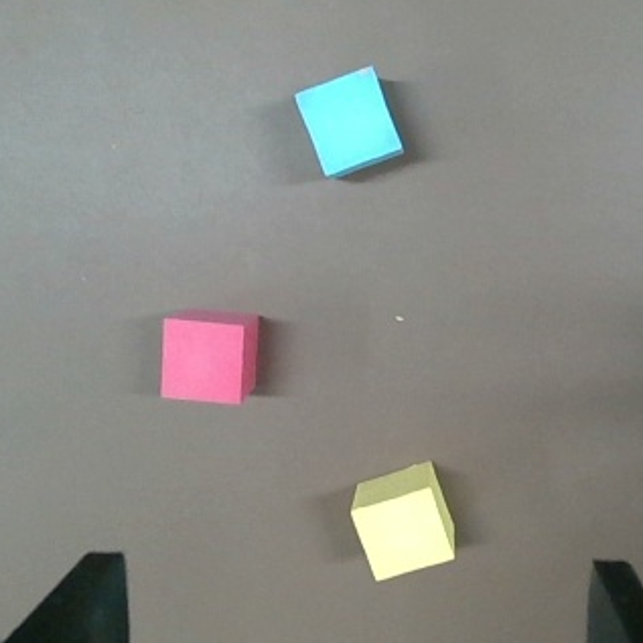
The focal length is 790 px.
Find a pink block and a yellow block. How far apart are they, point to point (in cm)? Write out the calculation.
Pink block: at (209, 347), depth ≈ 57.0 cm
Yellow block: at (404, 524), depth ≈ 58.5 cm
Gap across the image ≈ 19.3 cm
Depth gap = 58.5 - 57.0 = 1.5 cm
Distance = sqrt(gap across the image^2 + depth gap^2) = sqrt(19.3^2 + 1.5^2) = 19.4 cm
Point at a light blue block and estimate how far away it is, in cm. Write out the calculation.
Pixel: (345, 112)
Opposite edges: (333, 79), (365, 165)
Apparent size = sqrt((365 - 333)^2 + (165 - 79)^2) = 92 px
Physical size ≈ 6.3 cm
Distance = focal length * physical size / apparent size = 790 * 6.3 / 92 = 54.1 cm
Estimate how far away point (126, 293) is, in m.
0.625
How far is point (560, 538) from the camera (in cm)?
65.2
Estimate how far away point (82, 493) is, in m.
0.645
